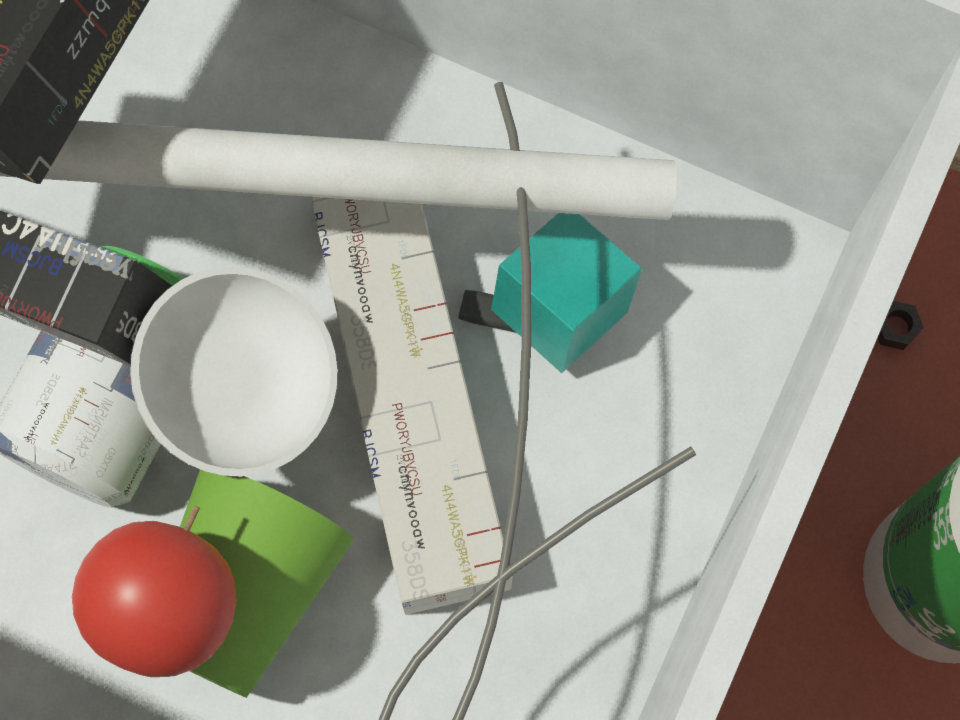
the block near <567, 288> depth from viewpoint ... 0.759 m
the cup near <263, 568> observed depth ... 0.713 m
the nut near <911, 322> distance to camera ... 0.806 m
the bowl near <234, 371> depth from viewpoint ... 0.741 m
